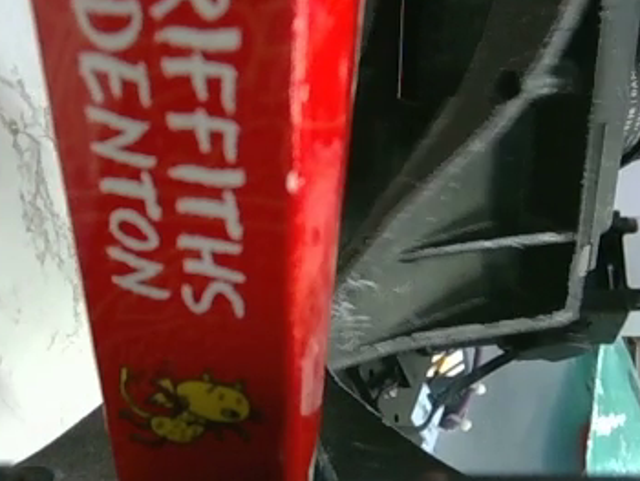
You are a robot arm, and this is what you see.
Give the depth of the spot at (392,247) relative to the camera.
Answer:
About 6.6 in.
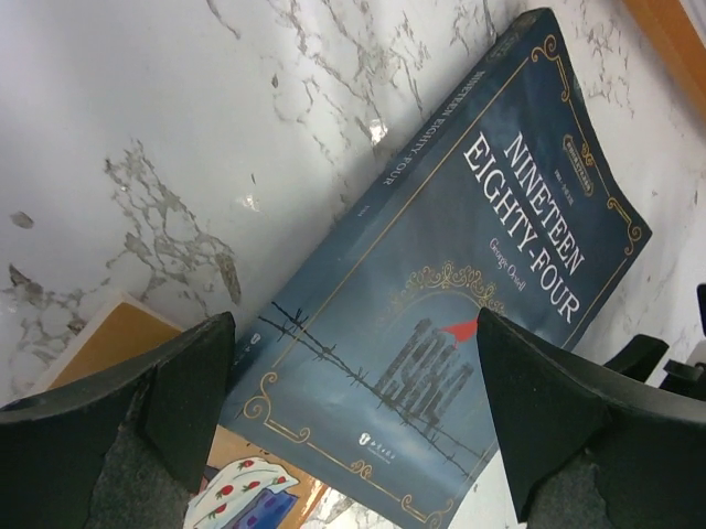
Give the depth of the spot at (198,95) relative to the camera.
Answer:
About 5.1 in.
